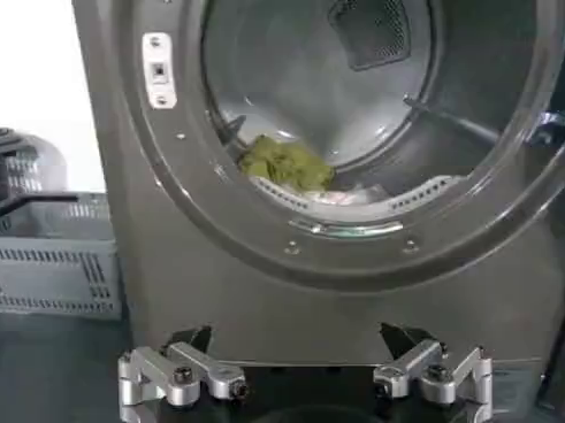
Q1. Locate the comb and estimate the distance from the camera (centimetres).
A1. No comb in view

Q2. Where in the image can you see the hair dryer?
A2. Not in the image

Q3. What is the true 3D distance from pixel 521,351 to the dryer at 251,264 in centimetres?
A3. 4.6 cm

